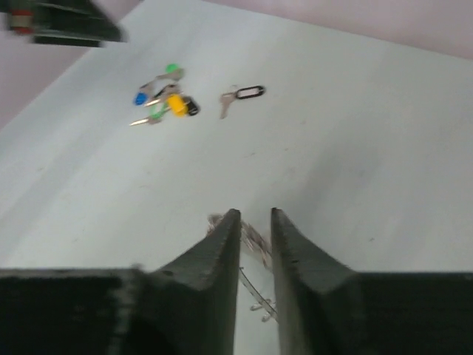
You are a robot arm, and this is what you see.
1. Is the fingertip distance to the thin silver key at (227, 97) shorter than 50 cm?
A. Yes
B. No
A
